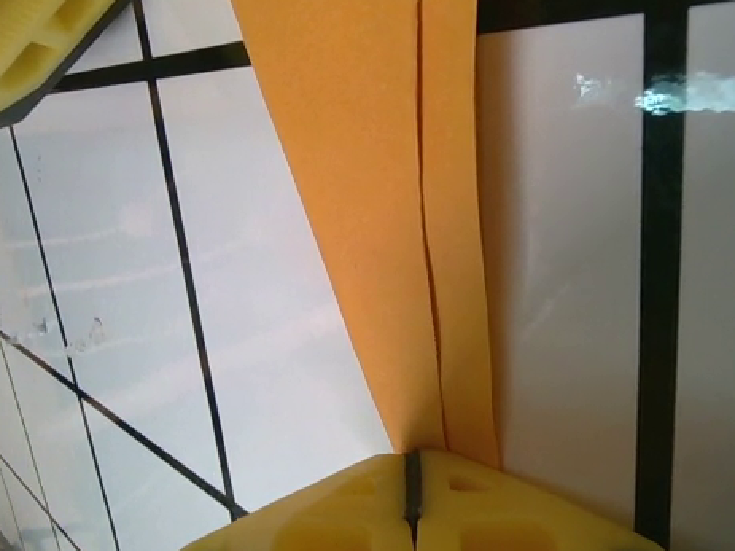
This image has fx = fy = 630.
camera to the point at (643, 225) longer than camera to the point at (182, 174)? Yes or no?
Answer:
no
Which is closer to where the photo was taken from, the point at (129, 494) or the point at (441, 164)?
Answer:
point at (441, 164)
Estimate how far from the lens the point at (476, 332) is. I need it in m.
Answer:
0.08
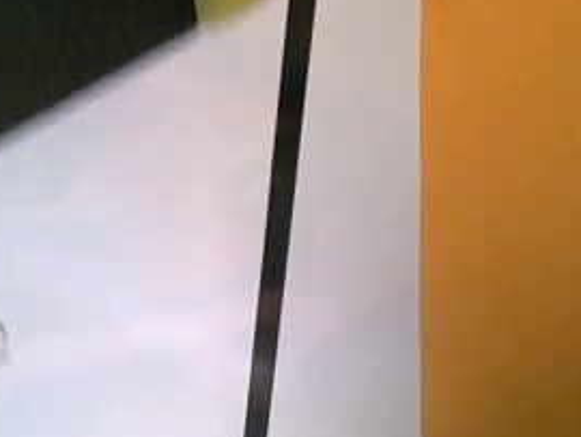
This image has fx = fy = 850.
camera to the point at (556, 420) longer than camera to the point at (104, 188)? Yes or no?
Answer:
no
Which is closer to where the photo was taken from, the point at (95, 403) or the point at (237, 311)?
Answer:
point at (237, 311)
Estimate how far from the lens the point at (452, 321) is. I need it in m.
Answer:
0.08
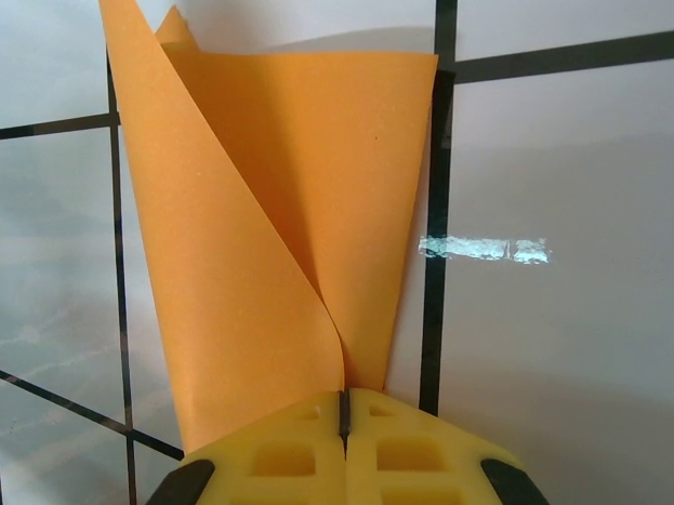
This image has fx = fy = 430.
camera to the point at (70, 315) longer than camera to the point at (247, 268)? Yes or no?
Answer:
yes
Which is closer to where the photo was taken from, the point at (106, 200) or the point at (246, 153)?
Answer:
point at (246, 153)
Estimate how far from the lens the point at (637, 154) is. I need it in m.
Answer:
0.07
